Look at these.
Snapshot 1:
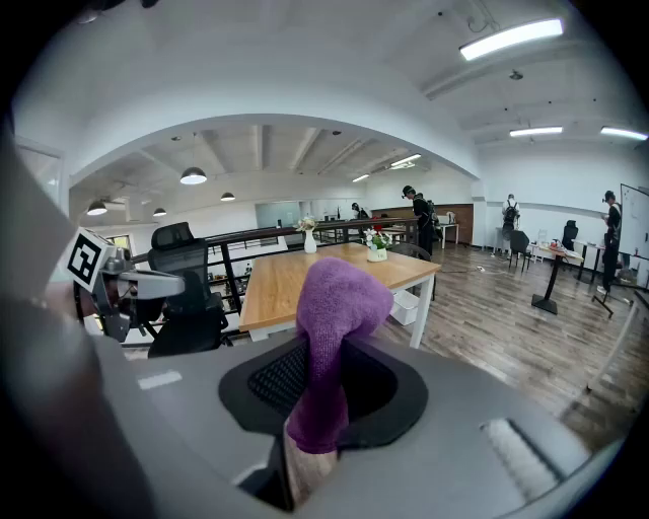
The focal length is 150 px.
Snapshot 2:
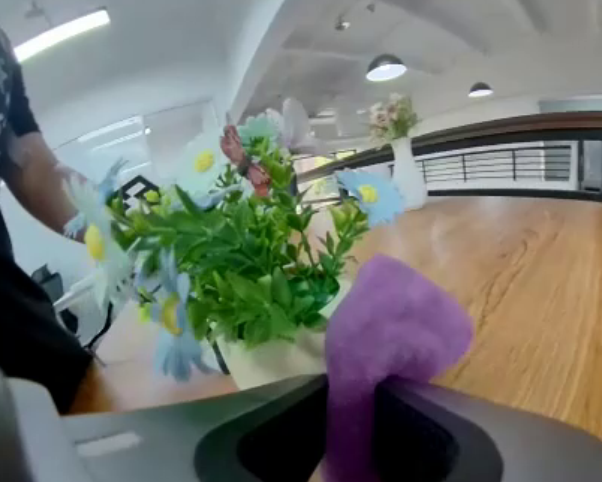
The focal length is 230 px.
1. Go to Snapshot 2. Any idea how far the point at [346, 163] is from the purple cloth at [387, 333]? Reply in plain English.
A straight line from the point at [346, 163] to the purple cloth at [387, 333] would be 1.18 m long.
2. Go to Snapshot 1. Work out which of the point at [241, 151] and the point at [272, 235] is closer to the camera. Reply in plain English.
Comparing how far the point at [241, 151] and the point at [272, 235] are from the camera, the nearer is the point at [272, 235].
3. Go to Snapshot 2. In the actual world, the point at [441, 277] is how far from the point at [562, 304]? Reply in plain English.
The 3D distance between the point at [441, 277] and the point at [562, 304] comes to 0.13 m.
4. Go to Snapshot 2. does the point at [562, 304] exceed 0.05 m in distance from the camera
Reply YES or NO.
YES
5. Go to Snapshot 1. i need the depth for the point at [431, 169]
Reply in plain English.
In camera coordinates, the point at [431, 169] has a depth of 4.28 m.
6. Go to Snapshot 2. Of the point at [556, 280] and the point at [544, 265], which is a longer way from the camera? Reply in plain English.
Of the two, the point at [556, 280] and the point at [544, 265], the farther is the point at [544, 265].
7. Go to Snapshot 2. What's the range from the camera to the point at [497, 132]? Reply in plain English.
The estimated depth of the point at [497, 132] from the camera is 0.44 m.
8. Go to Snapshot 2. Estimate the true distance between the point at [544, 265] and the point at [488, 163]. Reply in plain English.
distance from the point at [544, 265] to the point at [488, 163] is roughly 6.55 m
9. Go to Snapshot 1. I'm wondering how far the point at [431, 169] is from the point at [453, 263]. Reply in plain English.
The point at [453, 263] and the point at [431, 169] sit about 3.71 m from each other.
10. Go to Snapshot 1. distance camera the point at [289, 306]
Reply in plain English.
Looking through the camera, the point at [289, 306] is about 0.52 m away.
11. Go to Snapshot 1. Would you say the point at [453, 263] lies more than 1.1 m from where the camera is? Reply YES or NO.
YES
